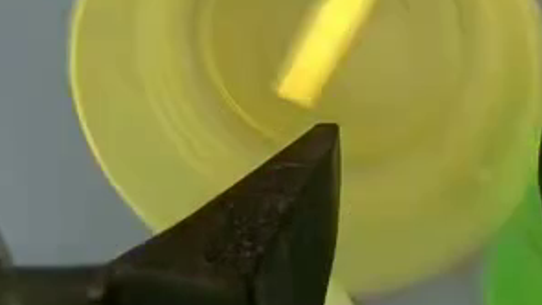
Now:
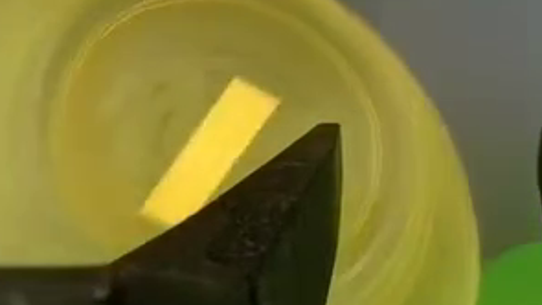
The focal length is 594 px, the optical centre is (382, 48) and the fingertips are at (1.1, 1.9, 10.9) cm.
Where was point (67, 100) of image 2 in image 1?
[211, 14]
